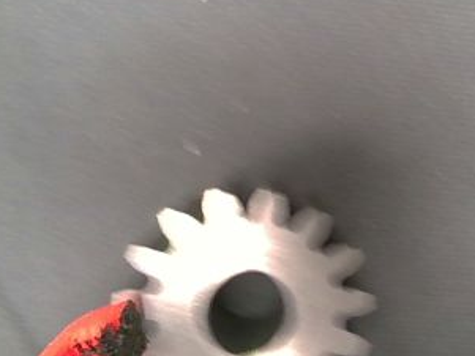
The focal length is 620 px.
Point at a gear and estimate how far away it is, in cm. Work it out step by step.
Pixel: (237, 240)
Endpoints: (155, 322), (365, 293)
Apparent size = √((365 − 155)² + (322 − 293)²) = 212 px
Physical size ≈ 3.5 cm
Distance = focal length × physical size / apparent size = 620 × 3.5 / 212 = 10.2 cm
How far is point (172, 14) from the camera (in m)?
0.120
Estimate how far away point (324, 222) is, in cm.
11.5
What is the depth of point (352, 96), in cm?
12.6
